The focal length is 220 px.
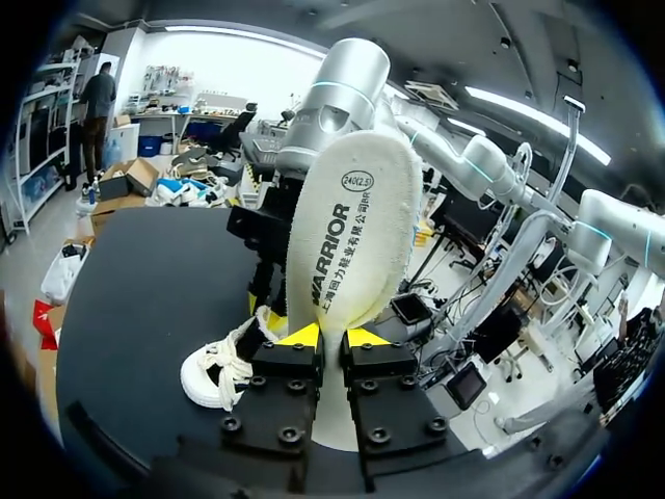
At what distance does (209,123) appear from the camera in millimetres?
3136

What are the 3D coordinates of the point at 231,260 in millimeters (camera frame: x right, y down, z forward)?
(-245, 38, 479)

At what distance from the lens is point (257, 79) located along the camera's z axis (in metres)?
3.350

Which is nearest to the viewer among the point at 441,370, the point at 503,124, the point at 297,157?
the point at 297,157

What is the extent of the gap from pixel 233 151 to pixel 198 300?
3.610 metres

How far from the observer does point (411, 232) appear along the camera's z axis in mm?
102

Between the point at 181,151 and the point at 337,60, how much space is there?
3833 millimetres

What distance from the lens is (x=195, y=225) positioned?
0.535 metres

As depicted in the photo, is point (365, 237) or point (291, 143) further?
point (291, 143)

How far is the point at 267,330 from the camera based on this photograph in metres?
0.244

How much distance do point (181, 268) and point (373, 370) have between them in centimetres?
47.5

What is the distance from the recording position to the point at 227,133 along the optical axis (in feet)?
9.710

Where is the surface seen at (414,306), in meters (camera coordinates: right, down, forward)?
(0.477, 0.372, 1.227)

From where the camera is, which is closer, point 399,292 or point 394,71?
point 399,292

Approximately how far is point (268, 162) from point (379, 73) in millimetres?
1096

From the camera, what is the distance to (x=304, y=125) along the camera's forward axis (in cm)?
21.6

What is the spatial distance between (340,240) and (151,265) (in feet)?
1.588

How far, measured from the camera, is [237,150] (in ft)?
10.468

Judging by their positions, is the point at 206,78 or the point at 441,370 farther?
the point at 206,78

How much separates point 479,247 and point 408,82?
4.583 metres

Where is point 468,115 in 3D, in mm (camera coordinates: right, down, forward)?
(3148, -3037, 3825)

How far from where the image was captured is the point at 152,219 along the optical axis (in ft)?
1.559

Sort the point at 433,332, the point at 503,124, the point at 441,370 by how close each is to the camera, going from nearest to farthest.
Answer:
the point at 441,370 → the point at 433,332 → the point at 503,124
